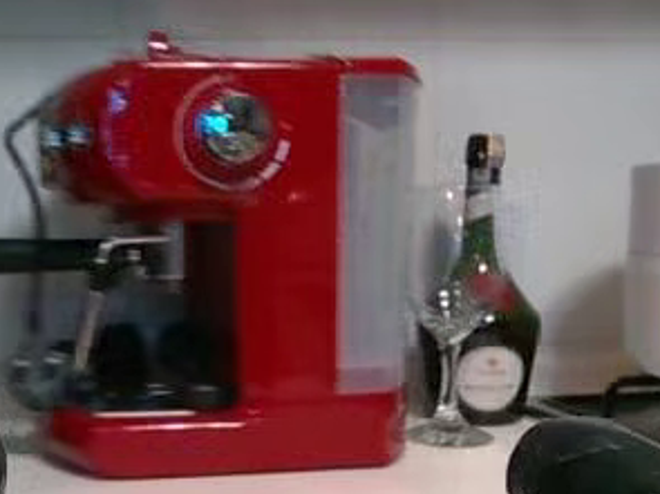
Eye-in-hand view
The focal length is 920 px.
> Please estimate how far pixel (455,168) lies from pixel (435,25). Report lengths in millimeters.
Roughly 133 millimeters
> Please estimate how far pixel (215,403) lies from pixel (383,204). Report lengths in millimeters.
Roughly 178 millimeters
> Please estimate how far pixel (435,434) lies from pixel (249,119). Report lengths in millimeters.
Roughly 293 millimeters
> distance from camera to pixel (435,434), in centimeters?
Roughly 72.1 centimeters
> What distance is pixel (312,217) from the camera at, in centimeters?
Roughly 61.6 centimeters
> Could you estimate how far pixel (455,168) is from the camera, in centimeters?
Roughly 88.7 centimeters
